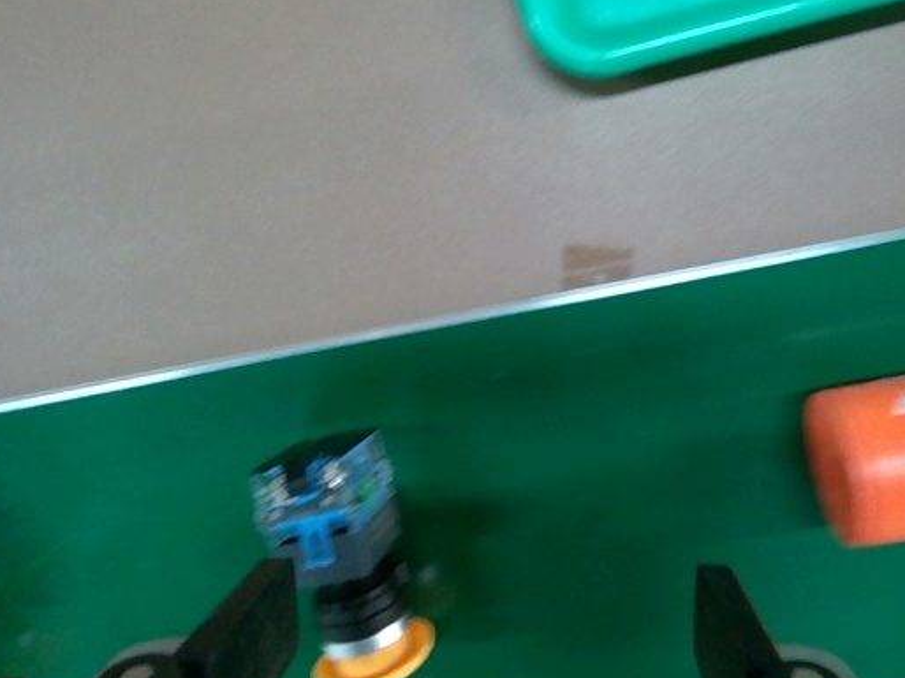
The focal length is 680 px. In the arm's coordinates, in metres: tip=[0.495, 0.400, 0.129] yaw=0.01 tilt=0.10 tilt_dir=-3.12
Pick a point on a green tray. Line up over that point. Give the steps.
Green tray: pixel (590, 444)
Going straight down, the gripper lands at: (532, 491)
Gap right in the picture ≈ 0.019 m
Gap up in the picture ≈ 0.016 m
Picture right, in the arm's axes = (cos(yaw), sin(yaw)) = (cos(0.01), sin(0.01)) = (1.000, 0.010)
Picture up, in the arm's axes = (-sin(yaw), cos(yaw)) = (-0.010, 1.000)
Move = gap right × picture right + gap up × picture up = 0.019 × (1.000, 0.010) + 0.016 × (-0.010, 1.000) = (0.019, 0.016) m
New position = tip + move = (0.495, 0.400) + (0.019, 0.016) = (0.514, 0.416) m
Distance to move = √(0.019² + 0.016²) = 0.025 m
Lined up already (within 0.02 m)? 0.025 ≥ 0.02, so no
